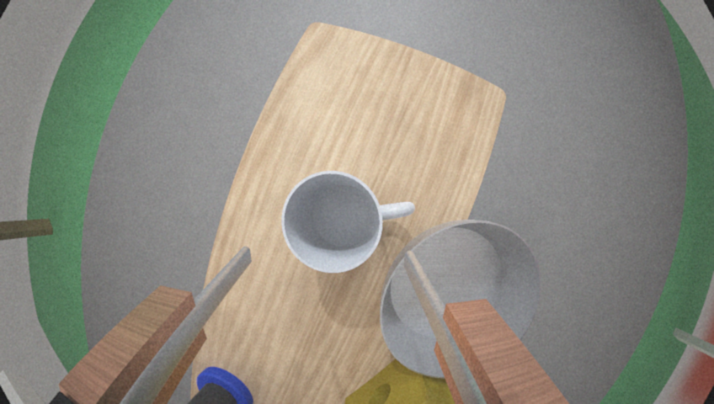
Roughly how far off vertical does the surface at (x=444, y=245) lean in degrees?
90
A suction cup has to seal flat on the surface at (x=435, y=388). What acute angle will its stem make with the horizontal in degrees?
0
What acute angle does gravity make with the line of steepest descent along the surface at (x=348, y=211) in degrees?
90
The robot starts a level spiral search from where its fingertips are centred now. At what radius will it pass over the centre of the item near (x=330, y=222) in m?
0.015
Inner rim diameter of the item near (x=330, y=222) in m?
0.068
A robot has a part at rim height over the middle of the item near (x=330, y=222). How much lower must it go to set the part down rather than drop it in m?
0.069
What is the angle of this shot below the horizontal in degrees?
86
